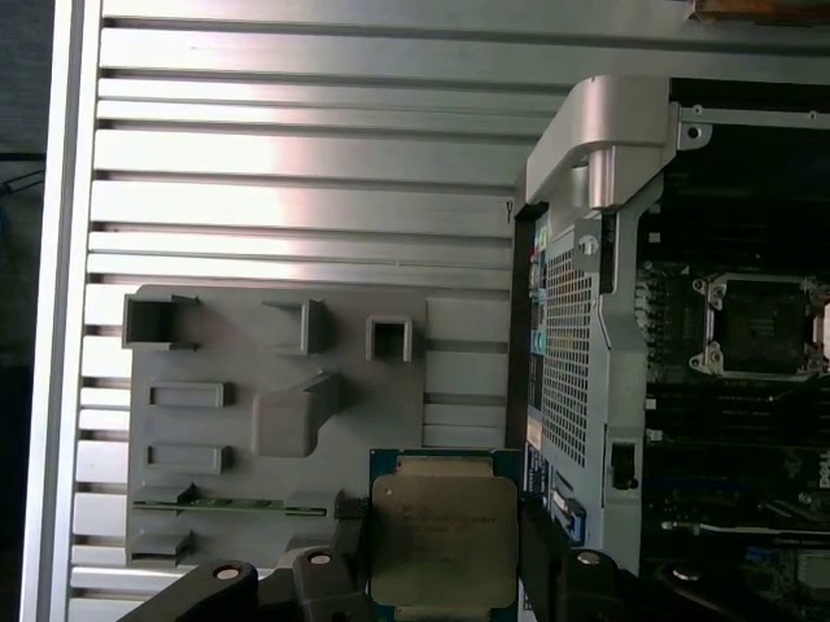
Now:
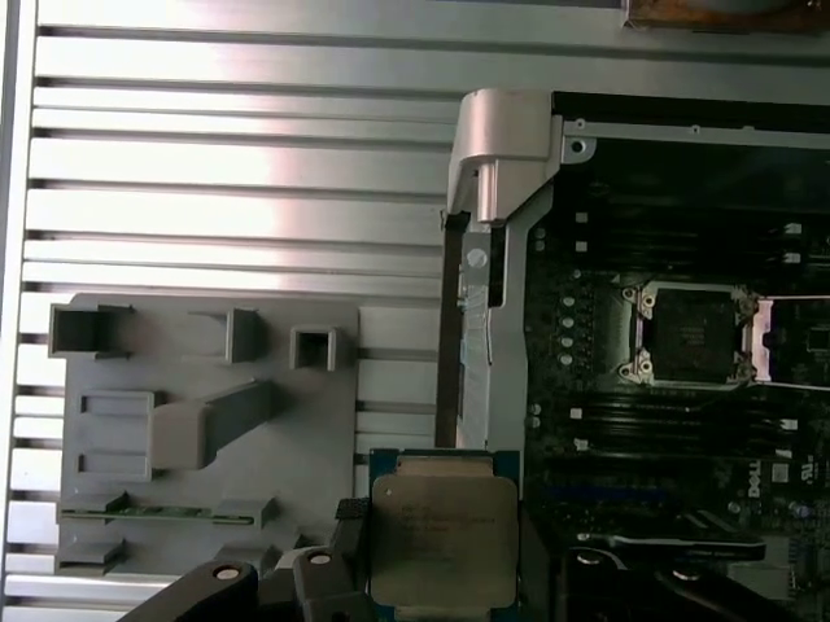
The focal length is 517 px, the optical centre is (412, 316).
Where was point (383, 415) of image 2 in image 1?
[450, 407]
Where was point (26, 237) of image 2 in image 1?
[91, 229]
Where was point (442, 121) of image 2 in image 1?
[508, 113]
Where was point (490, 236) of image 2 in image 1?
[601, 223]
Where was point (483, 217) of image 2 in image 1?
[595, 203]
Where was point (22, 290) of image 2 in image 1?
[87, 282]
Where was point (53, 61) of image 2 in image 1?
[117, 53]
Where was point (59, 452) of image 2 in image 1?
[125, 444]
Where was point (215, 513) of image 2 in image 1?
[287, 505]
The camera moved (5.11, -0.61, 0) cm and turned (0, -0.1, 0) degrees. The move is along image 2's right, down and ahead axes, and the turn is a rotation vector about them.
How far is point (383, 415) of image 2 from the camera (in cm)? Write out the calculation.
Same point in image 1: (450, 407)
Lens distortion: small
With the camera's turn undone = (450, 407) rotated by (0, 0.1, 0) degrees = (451, 407)
Parallax in x = 451 − 383 = 68 px
Pixels from centre = 451 − 412 = 39 px
Depth = (focal length × move right − pixels from centre × move ahead) ÷ parallax = (517 × 5.11 − 39 × 0) ÷ 68 = (2641.87 − 0) ÷ 68 = 2641.87 ÷ 68 = 38.9 cm
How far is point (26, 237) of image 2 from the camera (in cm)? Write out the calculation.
Same point in image 1: (91, 229)
Lens distortion: small
With the camera's turn undone = (91, 229) rotated by (0, 0.1, 0) degrees = (92, 229)
Parallax in x = 92 − 26 = 66 px
Pixels from centre = 92 − 412 = -320 px
Depth = (focal length × move right − pixels from centre × move ahead) ÷ parallax = (517 × 5.11 − (-320) × 0) ÷ 66 = (2641.87 − 0) ÷ 66 = 2641.87 ÷ 66 = 40.0 cm
